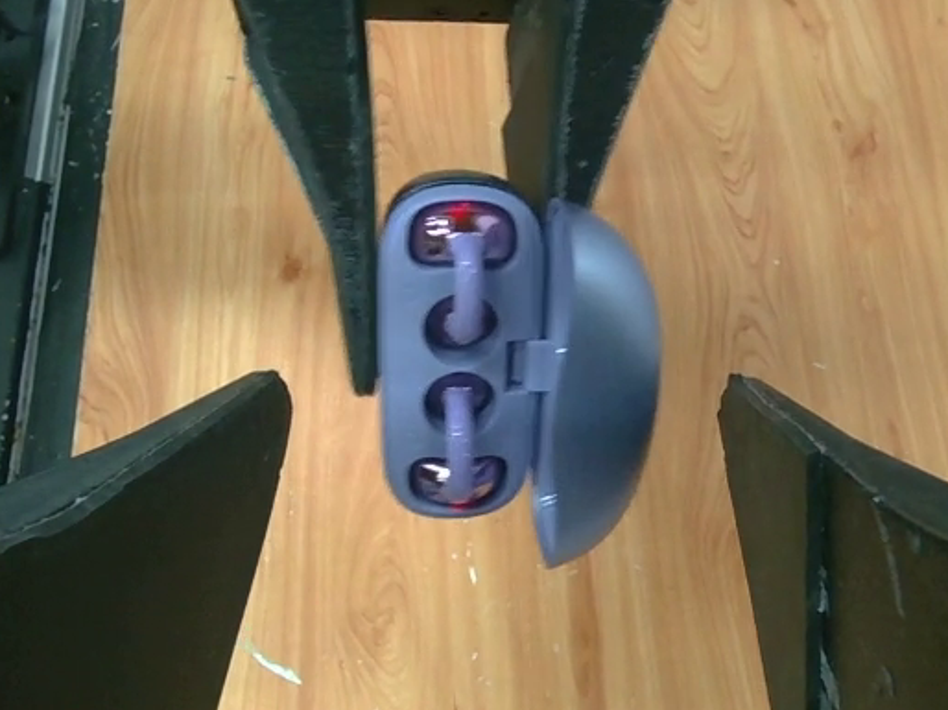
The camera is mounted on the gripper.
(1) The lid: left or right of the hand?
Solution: Right, as far as I can tell.
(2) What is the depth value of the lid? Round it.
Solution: It's 12 cm away.
